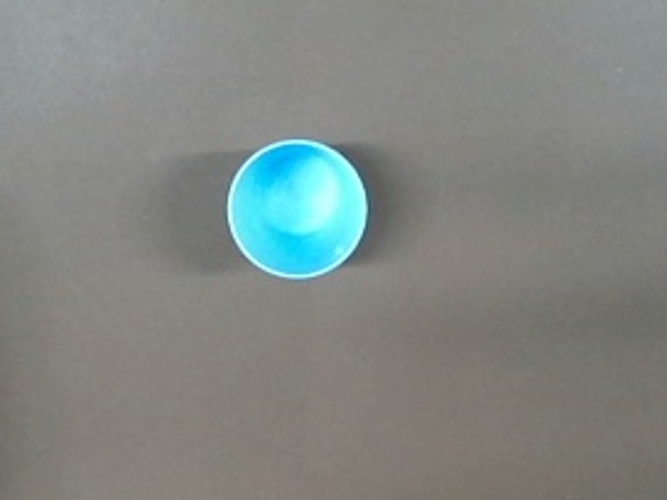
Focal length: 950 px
Depth of the spot at pixel (506, 11) from the viewer in cm? Digits only.
=> 59
How far away does the spot at pixel (35, 96) sit from the point where this was shot in cm? Digits only.
=> 59
At what distance from the camera does the spot at pixel (562, 361) appear in cm? Digits only.
=> 63
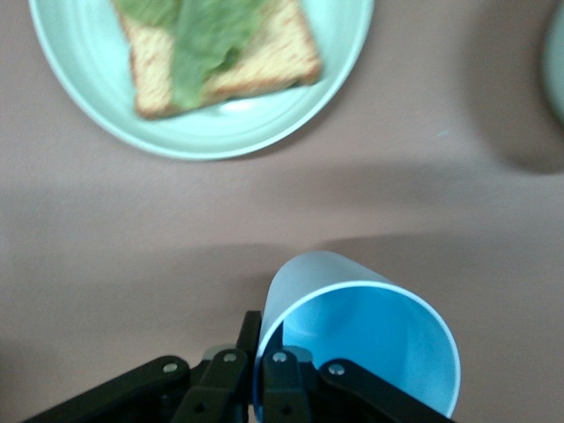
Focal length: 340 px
Depth of the spot at pixel (490, 323) from the viewer in cm? Digits only.
=> 25
How far away does the spot at pixel (476, 304) sit from the point where this was shot in cm? Digits only.
=> 24
At what distance from the camera does the spot at pixel (384, 160) appear in cm? Digits only.
=> 23
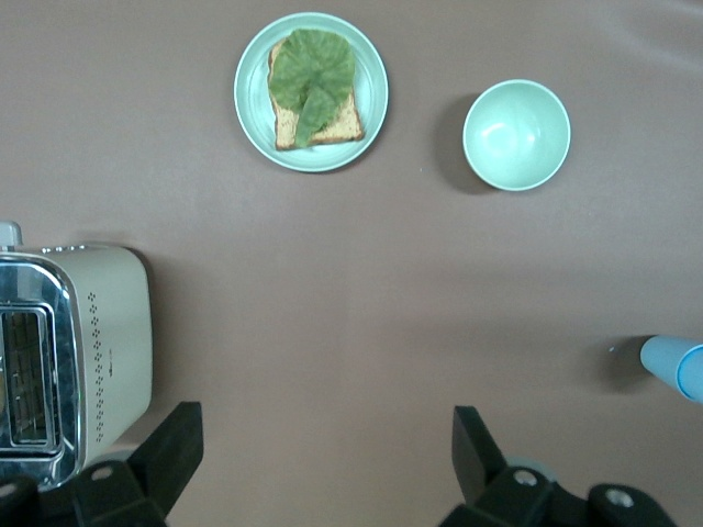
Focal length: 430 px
Depth of the spot at pixel (387, 298) from the viewer in cm? Digits only.
=> 60
How far away does the spot at pixel (430, 69) sit from the point where this was shot in cm? Digits only.
=> 57
At what distance from the camera does the spot at pixel (613, 478) appear in cm? Digits only.
=> 64
